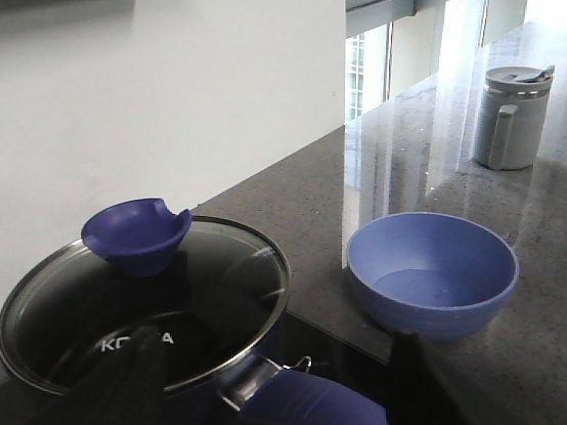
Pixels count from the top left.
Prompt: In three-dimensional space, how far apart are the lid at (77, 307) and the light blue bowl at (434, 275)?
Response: 35.6 cm

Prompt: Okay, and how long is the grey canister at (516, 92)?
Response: 14.3 cm

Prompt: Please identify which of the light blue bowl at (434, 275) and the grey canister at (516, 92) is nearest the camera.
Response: the light blue bowl

